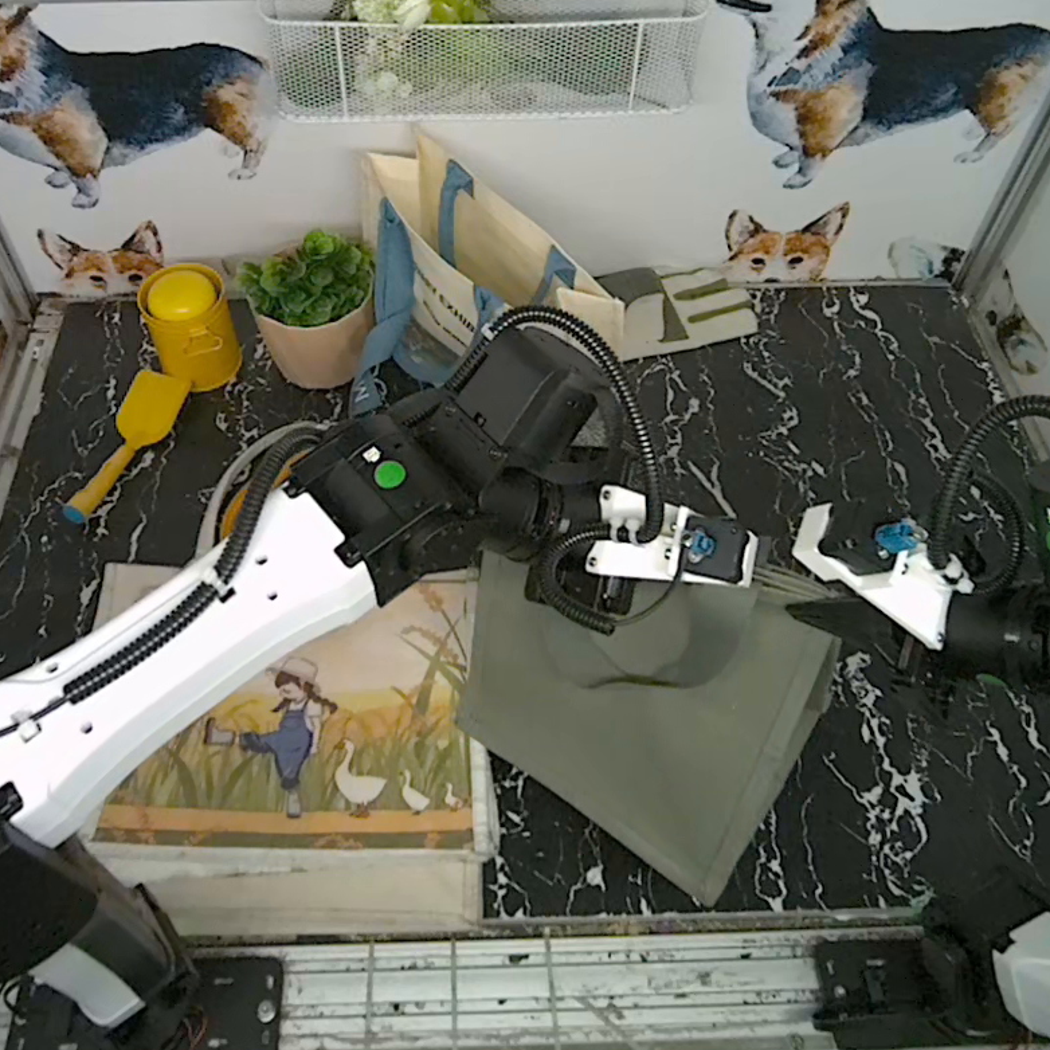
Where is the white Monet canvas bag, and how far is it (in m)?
(439, 882), 0.798 m
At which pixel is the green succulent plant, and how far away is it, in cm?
(324, 278), 105.0 cm
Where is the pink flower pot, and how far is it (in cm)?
(321, 356), 109.1 cm
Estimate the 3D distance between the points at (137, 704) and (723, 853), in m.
0.503
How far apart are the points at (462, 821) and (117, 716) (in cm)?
46.0
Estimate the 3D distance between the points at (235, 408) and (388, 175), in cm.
31.4
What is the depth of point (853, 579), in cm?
53.1
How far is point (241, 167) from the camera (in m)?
1.134
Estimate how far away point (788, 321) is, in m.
1.221
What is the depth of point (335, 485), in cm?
48.9
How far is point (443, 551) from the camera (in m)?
0.492
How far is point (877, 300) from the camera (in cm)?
124.1
